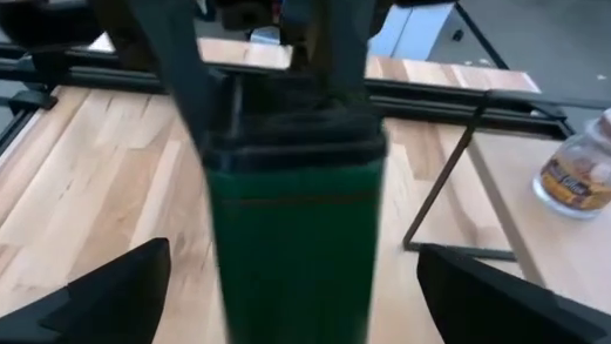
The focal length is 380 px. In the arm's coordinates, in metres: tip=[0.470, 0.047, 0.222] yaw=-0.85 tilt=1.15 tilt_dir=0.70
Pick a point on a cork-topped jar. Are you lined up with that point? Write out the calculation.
Cork-topped jar: pixel (585, 174)
Spot straight below the gripper: below the picture
Offset right in the picture ≈ 0.183 m
Offset up in the picture ≈ 0.100 m
Picture right, in the arm's axes = (cos(yaw), sin(yaw)) = (cos(-0.85), sin(-0.85)) = (0.660, -0.751)
Picture up, in the arm's axes = (-sin(yaw), cos(yaw)) = (0.751, 0.660)
Move = offset right * picture right + offset up * picture up = 0.183 * (0.660, -0.751) + 0.100 * (0.751, 0.660) = (0.196, -0.071) m
Target = tip + move = (0.470, 0.047) + (0.196, -0.071) = (0.666, -0.024) m
Length of the move = sqrt(0.196^2 + (-0.071)^2) = 0.208 m
Lined up (within 0.02 m)? 0.208 >= 0.02, so no
